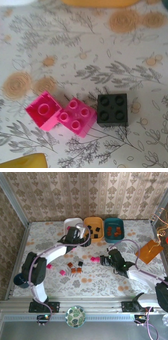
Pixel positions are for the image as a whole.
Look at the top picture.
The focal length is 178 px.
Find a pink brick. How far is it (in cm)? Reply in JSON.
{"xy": [76, 116], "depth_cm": 18.8}
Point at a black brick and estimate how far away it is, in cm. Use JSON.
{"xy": [112, 110], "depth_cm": 18.6}
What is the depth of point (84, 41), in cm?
24.8
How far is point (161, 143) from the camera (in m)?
0.184
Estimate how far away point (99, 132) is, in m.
0.198
